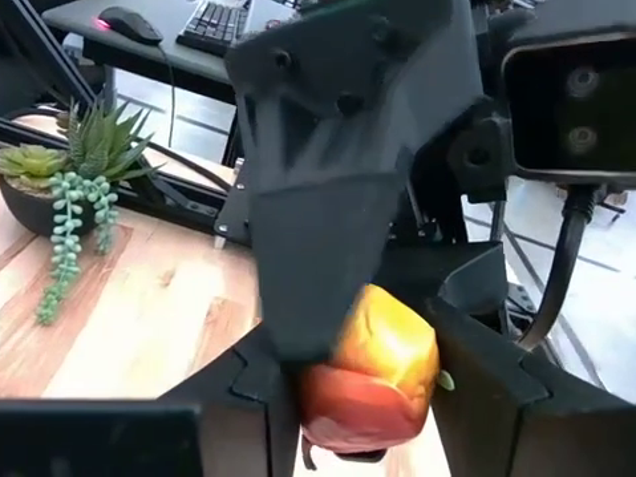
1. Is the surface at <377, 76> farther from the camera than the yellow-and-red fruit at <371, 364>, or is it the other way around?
The surface at <377, 76>.
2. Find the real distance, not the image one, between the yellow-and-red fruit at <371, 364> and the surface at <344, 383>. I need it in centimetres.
Approximately 0.6cm.
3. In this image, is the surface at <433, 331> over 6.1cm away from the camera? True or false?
True.
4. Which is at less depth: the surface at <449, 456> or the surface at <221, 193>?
The surface at <449, 456>.
